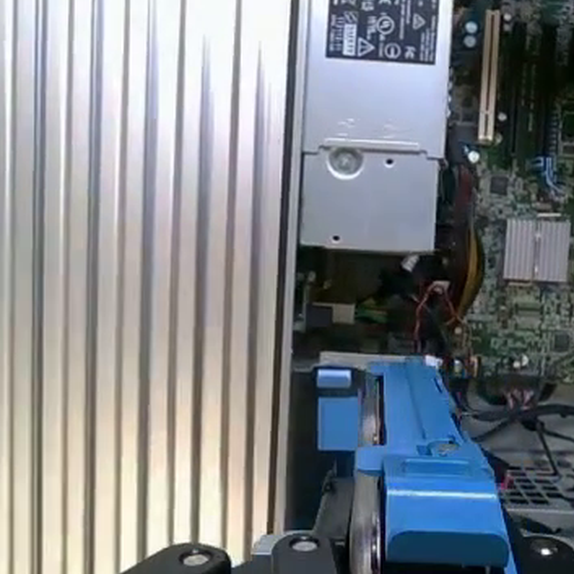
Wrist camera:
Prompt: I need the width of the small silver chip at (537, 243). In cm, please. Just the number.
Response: 4.4

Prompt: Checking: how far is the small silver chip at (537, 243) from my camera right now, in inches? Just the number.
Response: 17.1

